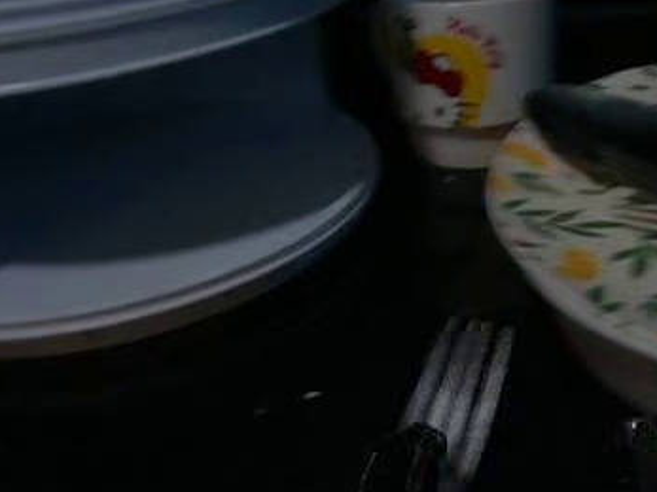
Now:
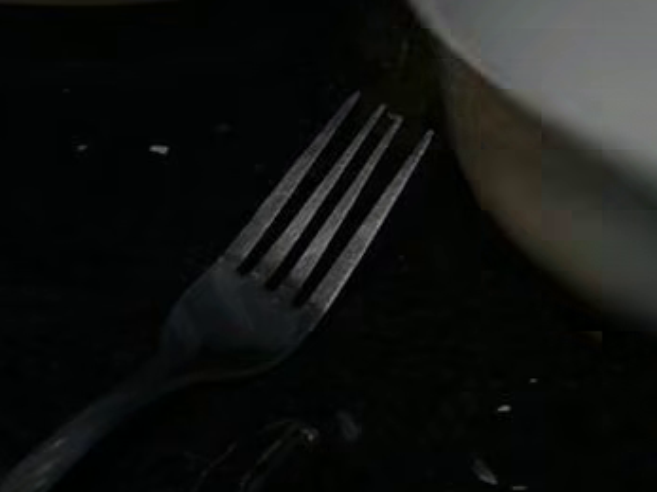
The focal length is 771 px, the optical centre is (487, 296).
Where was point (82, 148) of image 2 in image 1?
[261, 411]
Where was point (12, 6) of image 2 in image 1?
[190, 326]
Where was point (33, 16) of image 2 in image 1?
[204, 328]
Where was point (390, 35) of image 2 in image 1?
[448, 245]
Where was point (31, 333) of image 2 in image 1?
out of view
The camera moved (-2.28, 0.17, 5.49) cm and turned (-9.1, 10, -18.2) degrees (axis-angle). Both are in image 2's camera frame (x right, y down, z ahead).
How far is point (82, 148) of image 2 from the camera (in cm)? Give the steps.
Same point in image 1: (261, 411)
Lens distortion: small
With the camera's turn undone = (261, 411) rotated by (9.1, -10, 18.2) degrees = (101, 190)
Disparity in y = 190 - 148 = 42 px
Pixels from centre = 190 - 296 = -106 px
Depth = (focal length · move down - pixels from centre · move ahead) / disparity = (771 · 0.17 - (-106) · 5.49) / 42 = (131.07 - (-581.94)) / 42 = 713.01 / 42 = 17.0 cm
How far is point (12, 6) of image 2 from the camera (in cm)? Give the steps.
Same point in image 1: (190, 326)
Lens distortion: small
With the camera's turn undone = (190, 326) rotated by (9.1, -10, 18.2) degrees = (44, 74)
Disparity in y = 74 - 6 = 68 px
Pixels from centre = 74 - 296 = -222 px
Depth = (focal length · move down - pixels from centre · move ahead) / disparity = (771 · 0.17 - (-222) · 5.49) / 68 = (131.07 - (-1218.78)) / 68 = 1349.85 / 68 = 19.9 cm
